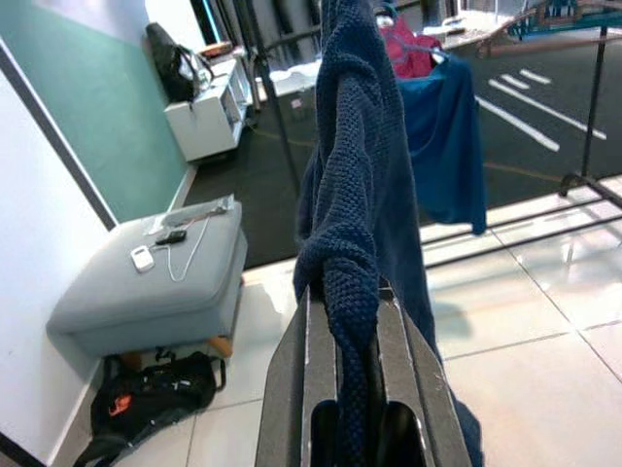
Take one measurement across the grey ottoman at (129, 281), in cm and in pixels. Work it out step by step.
Actual size ≈ 52.7 cm
Edge pixels: (67, 290), (243, 265)
Size in pixels = sqrt((243 - 67)^2 + (290 - 265)^2) = 178 px
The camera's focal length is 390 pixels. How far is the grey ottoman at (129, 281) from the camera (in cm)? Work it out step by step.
Distance from the camera = focal length * actual size / size in pixels = 390 * 52.7 / 178 = 115.5 cm
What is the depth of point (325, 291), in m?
0.08
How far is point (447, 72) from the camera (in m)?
0.93
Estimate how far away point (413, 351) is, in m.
0.07
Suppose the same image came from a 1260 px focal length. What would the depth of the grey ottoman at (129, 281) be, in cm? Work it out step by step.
Distance from the camera = focal length * actual size / size in pixels = 1260 * 52.7 / 178 = 373.0 cm
